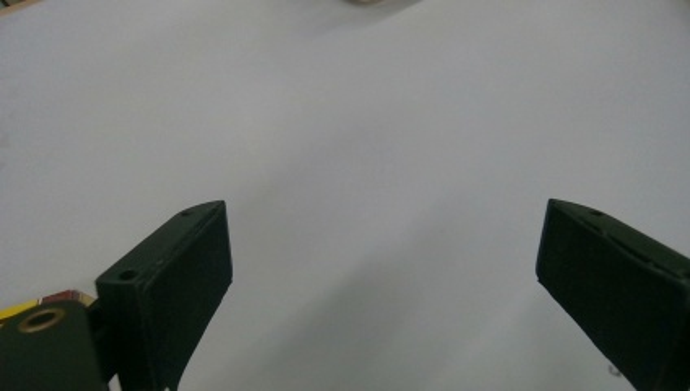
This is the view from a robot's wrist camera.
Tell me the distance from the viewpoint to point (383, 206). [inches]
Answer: Roughly 6.6 inches.
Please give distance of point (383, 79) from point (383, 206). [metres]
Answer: Roughly 0.090 metres.
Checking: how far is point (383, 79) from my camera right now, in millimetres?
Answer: Roughly 215 millimetres from the viewpoint.
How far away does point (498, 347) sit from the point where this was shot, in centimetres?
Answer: About 13.1 centimetres.
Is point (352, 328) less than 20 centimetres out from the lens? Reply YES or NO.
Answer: YES.
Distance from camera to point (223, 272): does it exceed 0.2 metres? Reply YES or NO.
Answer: NO.
